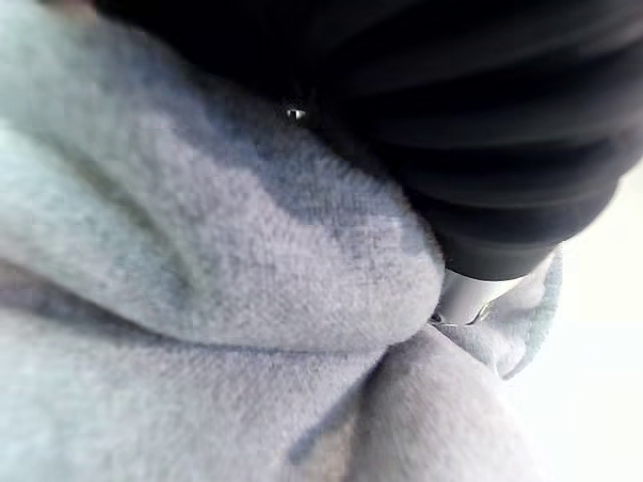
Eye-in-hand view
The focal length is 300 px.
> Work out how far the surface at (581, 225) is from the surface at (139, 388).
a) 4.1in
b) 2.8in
a
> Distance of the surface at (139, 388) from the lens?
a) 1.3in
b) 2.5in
b
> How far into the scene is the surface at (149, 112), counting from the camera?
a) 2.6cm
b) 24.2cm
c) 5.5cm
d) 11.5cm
c
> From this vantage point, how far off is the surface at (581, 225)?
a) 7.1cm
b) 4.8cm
a
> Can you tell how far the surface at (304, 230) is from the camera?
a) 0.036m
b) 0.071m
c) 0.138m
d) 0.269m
b
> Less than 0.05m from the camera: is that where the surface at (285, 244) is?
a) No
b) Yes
a
